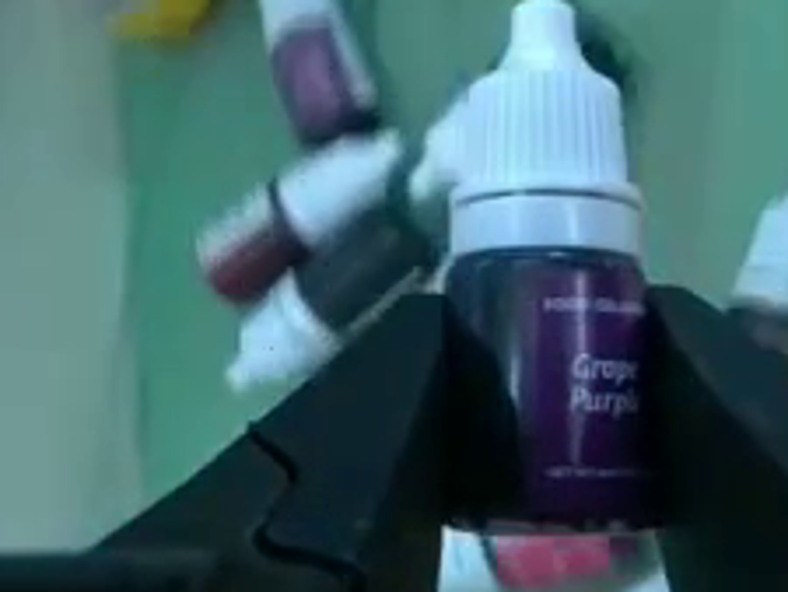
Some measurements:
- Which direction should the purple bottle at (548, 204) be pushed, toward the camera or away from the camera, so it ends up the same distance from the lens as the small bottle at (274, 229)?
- Away from the camera
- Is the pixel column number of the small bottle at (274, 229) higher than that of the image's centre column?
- No
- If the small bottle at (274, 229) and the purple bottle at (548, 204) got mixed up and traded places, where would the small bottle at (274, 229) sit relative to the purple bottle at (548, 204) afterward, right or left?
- Right
